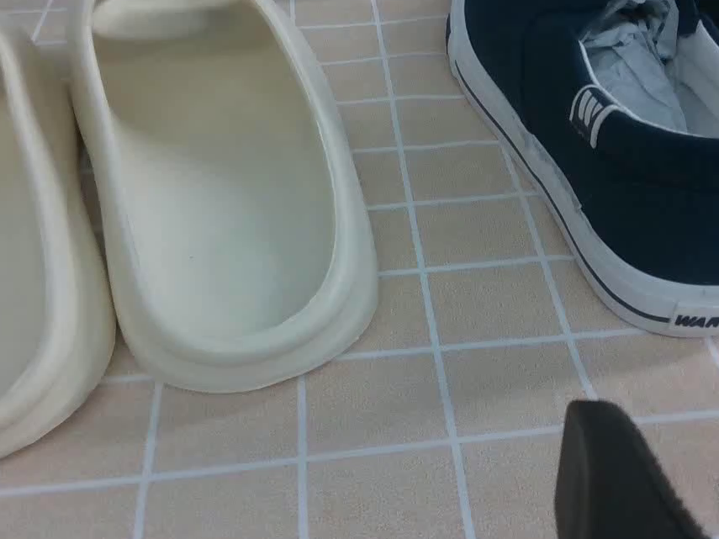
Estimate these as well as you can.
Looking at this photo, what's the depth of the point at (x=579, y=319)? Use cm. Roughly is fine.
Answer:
27 centimetres
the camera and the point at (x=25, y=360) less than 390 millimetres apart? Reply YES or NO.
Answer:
YES
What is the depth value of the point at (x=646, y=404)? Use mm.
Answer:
247 millimetres
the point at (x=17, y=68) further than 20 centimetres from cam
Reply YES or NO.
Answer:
YES
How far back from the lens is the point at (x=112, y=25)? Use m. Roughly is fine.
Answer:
0.33 metres
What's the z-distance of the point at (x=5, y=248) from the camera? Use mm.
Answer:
288 millimetres
